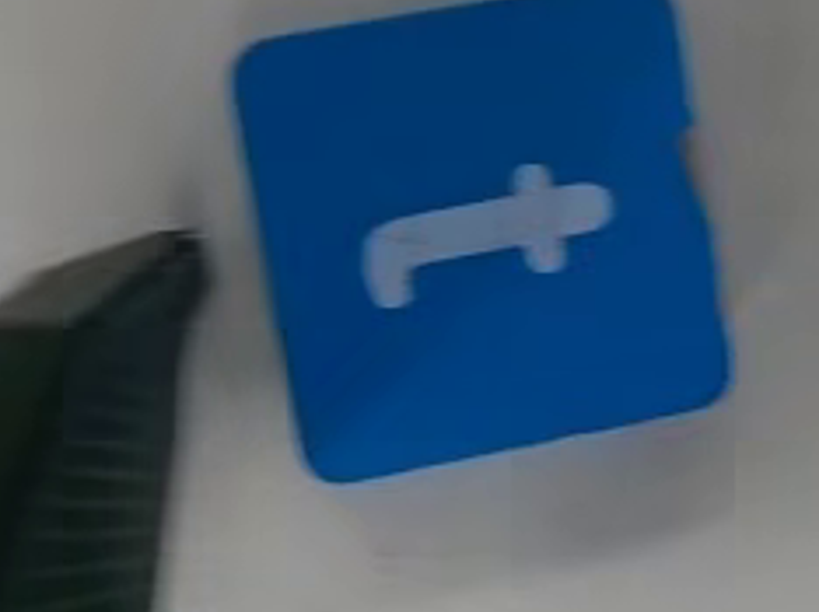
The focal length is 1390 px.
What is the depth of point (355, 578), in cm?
10.8
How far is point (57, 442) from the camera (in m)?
0.070
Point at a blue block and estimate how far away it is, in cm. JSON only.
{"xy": [477, 194], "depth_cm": 9.4}
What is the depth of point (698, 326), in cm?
9.6
